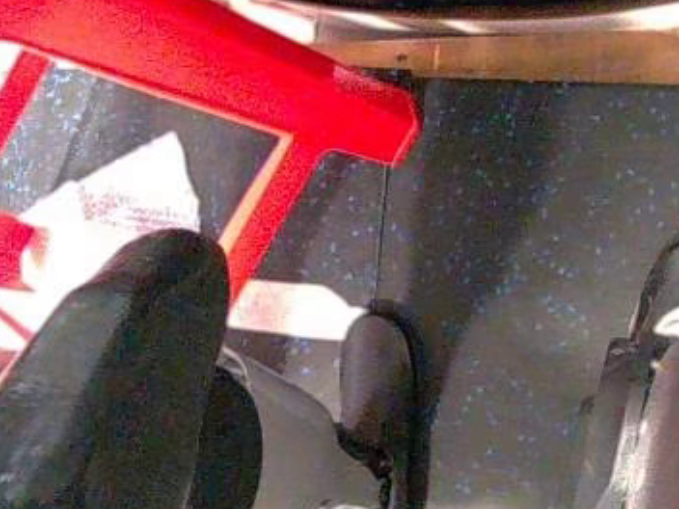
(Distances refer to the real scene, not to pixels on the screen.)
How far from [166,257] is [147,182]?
0.79m

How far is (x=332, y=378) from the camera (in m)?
0.71

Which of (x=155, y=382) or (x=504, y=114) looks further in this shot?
(x=504, y=114)

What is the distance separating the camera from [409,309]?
26.39 inches

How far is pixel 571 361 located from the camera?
61.0cm

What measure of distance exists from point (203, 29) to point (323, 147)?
6.23 inches

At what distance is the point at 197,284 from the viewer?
0.282 ft

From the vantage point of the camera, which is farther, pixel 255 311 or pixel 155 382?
pixel 255 311

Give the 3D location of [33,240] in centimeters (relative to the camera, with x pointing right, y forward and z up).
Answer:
(-36.0, 94.6, 1.8)

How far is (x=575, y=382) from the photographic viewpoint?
613 mm

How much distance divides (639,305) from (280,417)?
314 millimetres

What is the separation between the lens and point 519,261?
0.63 metres

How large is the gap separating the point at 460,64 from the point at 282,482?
398 millimetres

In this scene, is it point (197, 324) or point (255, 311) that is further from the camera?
point (255, 311)

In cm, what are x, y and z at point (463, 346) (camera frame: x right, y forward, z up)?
(10.4, 65.1, -7.5)

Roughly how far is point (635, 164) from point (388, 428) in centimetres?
28.4

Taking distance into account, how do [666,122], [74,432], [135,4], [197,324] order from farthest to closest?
1. [666,122]
2. [135,4]
3. [197,324]
4. [74,432]

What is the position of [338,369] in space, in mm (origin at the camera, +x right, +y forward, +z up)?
(1, 704, -101)

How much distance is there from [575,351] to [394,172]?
20.7 centimetres

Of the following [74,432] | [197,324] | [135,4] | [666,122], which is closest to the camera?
[74,432]

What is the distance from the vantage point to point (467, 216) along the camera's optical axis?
2.125 feet

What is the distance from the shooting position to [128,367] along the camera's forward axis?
6.9 centimetres

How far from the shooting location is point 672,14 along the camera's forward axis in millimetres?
542
